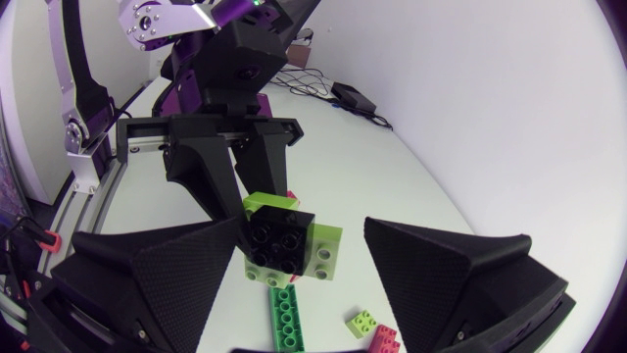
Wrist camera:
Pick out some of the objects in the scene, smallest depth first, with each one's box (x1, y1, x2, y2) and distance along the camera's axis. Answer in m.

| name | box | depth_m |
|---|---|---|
| green toy brick | [304, 224, 342, 280] | 0.122 |
| red toy brick | [368, 325, 400, 353] | 0.209 |
| green toy brick | [269, 284, 305, 353] | 0.226 |
| black power adapter | [331, 82, 376, 114] | 0.955 |
| brown box | [287, 45, 311, 69] | 2.001 |

